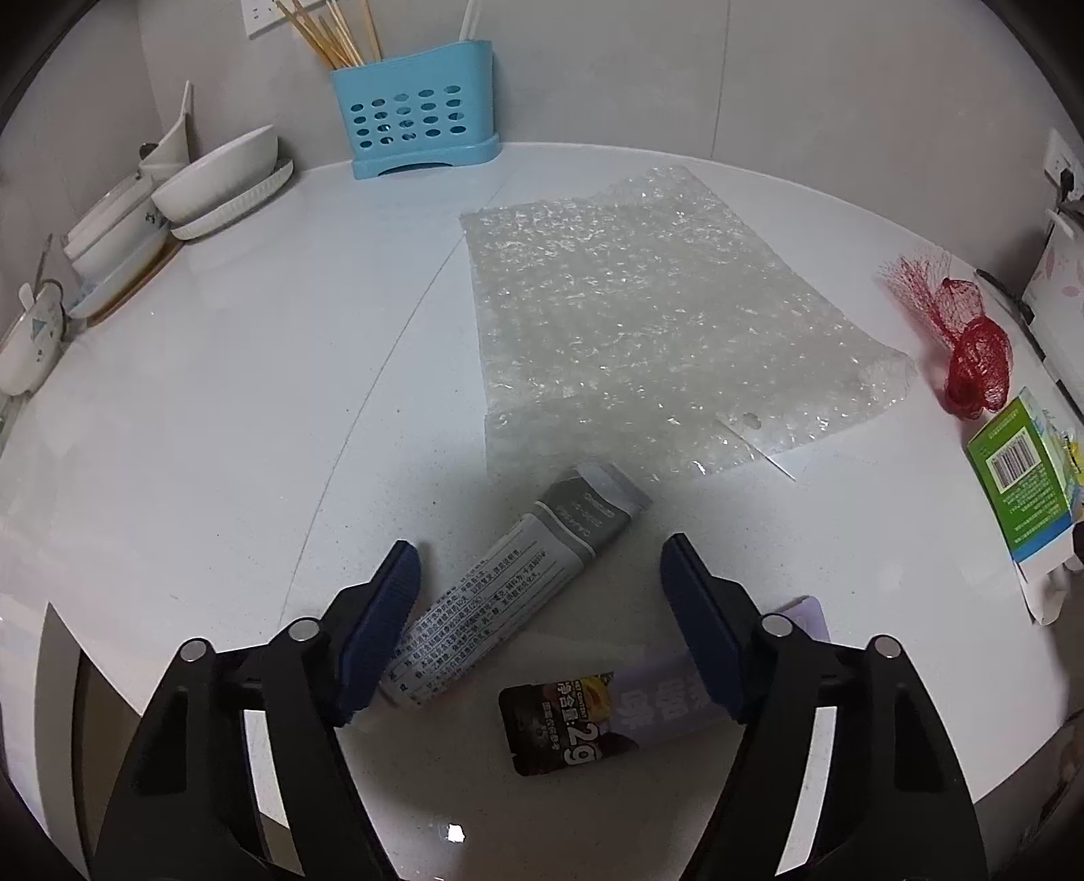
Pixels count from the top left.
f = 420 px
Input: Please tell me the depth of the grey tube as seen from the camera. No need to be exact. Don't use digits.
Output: eleven centimetres
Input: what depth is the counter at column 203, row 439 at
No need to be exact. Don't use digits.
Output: sixteen centimetres
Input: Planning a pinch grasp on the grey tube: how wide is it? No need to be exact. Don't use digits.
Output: two centimetres
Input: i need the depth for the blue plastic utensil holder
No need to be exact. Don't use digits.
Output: twenty-nine centimetres
